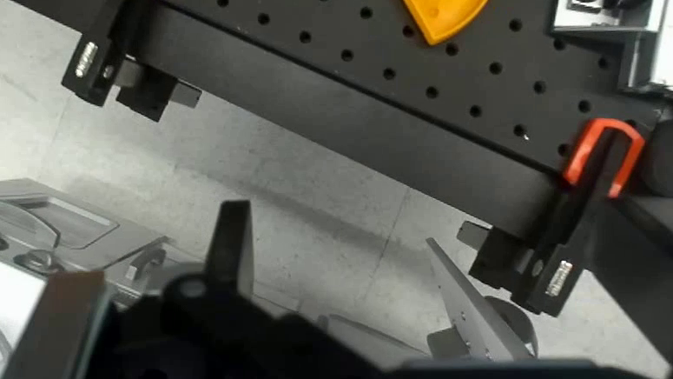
range to the surface at (437, 373)	92 millimetres.
range to the surface at (129, 197)	1145 millimetres.
range to the surface at (519, 284)	348 millimetres.
